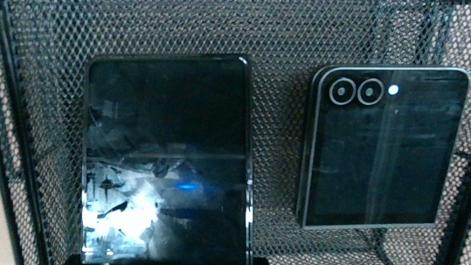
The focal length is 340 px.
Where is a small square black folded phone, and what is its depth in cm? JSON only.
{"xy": [384, 149], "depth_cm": 15.9}
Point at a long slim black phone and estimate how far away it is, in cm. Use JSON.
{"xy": [168, 163], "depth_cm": 14.3}
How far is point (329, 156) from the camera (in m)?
0.160
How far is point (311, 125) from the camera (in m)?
0.156
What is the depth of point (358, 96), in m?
0.151
